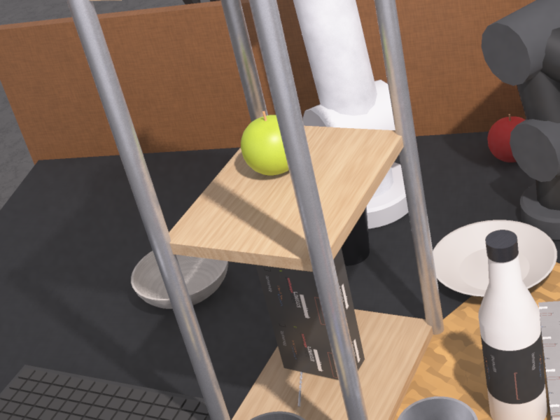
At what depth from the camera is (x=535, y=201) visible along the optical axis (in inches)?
51.27

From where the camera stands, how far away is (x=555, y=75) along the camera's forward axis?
1175mm

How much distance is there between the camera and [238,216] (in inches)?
38.04

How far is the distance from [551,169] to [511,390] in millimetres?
336

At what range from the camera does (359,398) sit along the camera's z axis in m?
0.961

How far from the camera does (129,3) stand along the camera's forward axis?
16.174 ft

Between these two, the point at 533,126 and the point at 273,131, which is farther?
the point at 533,126

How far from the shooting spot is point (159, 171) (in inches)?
65.01

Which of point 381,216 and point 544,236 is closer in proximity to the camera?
point 544,236

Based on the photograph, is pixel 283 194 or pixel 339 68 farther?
pixel 339 68

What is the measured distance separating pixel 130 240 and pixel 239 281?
0.754ft

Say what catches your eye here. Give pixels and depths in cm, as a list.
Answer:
- bottle [511, 336]: 96.0 cm

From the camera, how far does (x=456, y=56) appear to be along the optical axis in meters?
1.478

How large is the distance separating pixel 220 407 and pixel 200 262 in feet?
1.145

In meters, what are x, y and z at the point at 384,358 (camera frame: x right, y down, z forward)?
(0.122, 0.173, 1.146)

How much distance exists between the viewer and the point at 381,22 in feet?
3.153

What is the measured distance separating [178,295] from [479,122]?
0.725 m

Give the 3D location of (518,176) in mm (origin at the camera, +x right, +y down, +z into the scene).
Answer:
(346, -49, 1422)
